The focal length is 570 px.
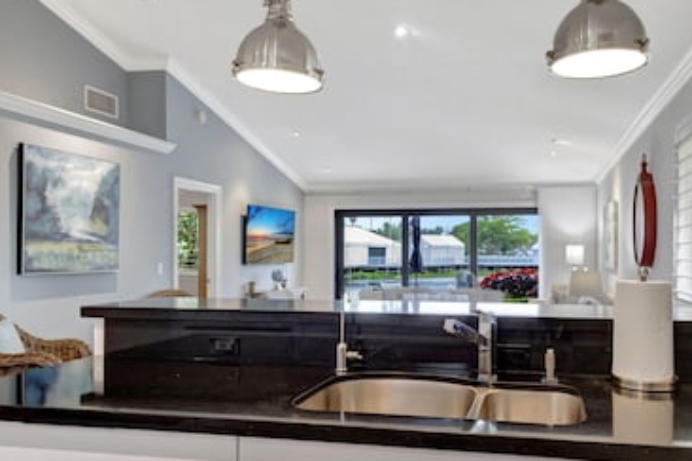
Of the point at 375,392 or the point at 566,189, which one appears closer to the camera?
the point at 375,392

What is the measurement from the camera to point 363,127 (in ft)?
21.8

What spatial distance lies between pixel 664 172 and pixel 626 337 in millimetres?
2797

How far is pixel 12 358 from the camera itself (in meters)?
3.91

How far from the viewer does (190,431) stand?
1.32 m

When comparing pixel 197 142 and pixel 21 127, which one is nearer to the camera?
pixel 21 127

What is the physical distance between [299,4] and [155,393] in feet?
10.5

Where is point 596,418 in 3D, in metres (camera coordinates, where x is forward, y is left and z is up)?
(1.17, -0.55, -0.42)

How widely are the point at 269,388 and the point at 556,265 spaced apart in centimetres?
757

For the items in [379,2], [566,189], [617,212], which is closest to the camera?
[379,2]

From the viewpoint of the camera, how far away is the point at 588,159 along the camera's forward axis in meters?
6.80

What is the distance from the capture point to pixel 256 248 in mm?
7729

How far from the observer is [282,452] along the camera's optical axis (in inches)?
49.2

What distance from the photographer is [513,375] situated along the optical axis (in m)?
1.65

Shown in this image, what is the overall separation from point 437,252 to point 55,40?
6090mm

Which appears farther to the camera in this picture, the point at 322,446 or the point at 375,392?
the point at 375,392

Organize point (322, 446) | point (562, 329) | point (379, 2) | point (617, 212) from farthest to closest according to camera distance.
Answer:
point (617, 212) → point (379, 2) → point (562, 329) → point (322, 446)

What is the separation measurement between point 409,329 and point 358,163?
6.51 metres

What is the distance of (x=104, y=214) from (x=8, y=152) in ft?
3.09

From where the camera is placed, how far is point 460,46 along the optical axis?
4.20 m

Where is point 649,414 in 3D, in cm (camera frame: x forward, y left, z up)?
(119, -69, -42)

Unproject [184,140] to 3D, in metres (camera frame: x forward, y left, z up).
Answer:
(6.30, 1.63, 0.93)

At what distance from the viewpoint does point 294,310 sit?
189 centimetres
